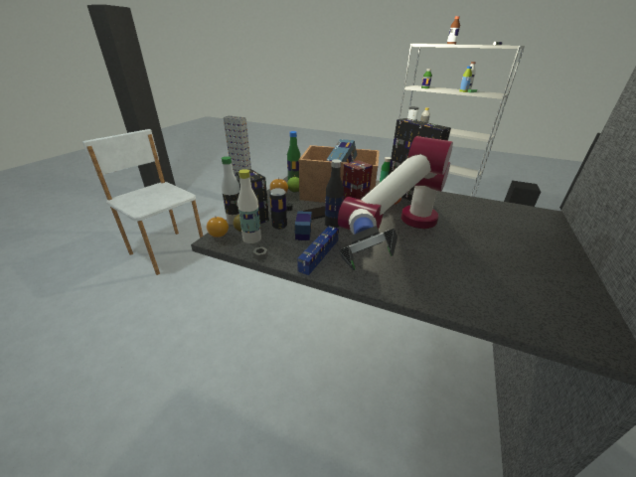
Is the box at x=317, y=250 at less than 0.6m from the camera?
no
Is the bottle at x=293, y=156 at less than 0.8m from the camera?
no
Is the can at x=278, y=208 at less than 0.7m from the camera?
no
